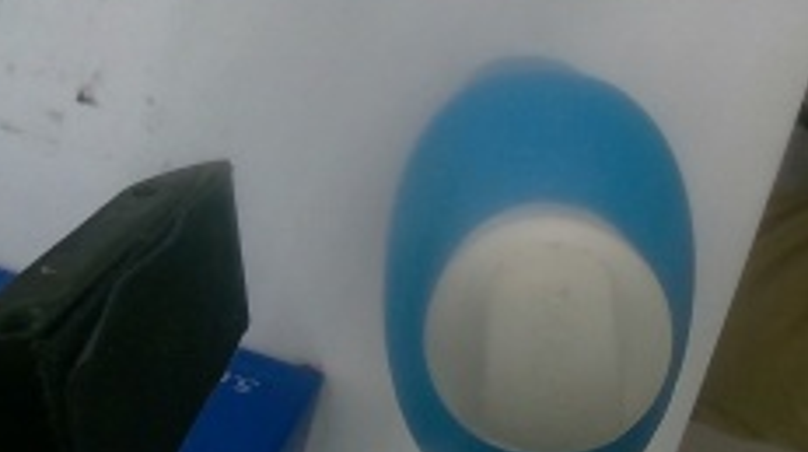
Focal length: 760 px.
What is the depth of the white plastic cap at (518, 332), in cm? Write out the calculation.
Real size ≈ 3.1 cm
Edge pixels: (428, 332), (669, 332)
Size in the image = 669 − 428 = 241 px
Depth = focal length × real size / size in the image = 760 × 3.1 / 241 = 9.8 cm
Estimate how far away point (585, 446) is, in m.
0.101
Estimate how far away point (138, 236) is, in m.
0.076
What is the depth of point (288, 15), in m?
0.282
